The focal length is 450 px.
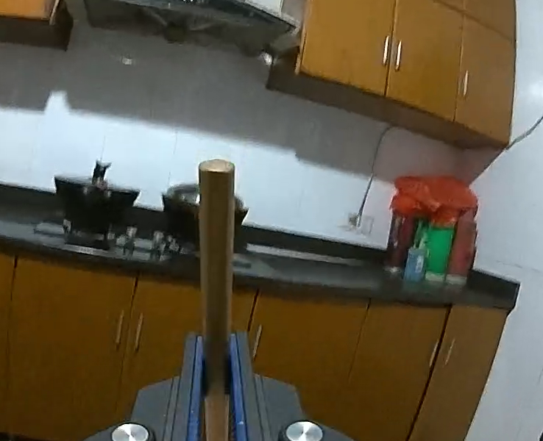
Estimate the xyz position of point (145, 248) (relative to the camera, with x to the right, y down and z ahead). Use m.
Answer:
(-0.405, 0.091, 1.423)

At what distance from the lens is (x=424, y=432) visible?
173.6cm

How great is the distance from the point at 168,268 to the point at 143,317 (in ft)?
0.565

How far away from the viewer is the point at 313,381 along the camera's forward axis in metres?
1.532

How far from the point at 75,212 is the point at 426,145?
67.53 inches

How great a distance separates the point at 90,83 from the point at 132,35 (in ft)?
0.906

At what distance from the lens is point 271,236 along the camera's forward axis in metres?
2.018

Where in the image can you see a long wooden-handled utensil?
(216, 255)

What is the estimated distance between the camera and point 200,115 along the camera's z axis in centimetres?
189.1

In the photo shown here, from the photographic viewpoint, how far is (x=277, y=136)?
6.573 feet

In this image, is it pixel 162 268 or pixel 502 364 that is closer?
pixel 162 268

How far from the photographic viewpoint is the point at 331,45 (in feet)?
5.407

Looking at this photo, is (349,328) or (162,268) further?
(349,328)

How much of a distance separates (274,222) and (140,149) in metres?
0.670

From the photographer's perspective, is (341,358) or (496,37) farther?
(496,37)

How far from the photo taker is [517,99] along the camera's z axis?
75.92 inches

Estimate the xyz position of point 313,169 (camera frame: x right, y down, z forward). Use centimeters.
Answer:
(19.5, -23.3, 206.8)

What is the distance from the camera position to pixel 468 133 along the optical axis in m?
1.965
